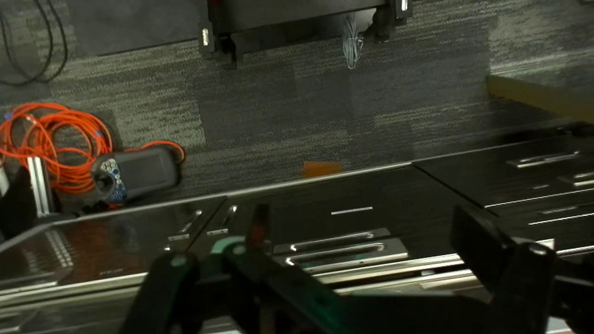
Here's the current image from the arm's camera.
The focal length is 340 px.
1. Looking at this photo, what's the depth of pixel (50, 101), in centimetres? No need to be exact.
118 cm
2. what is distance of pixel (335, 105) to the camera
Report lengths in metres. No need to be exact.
1.18 m
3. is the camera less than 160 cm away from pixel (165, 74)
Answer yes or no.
yes
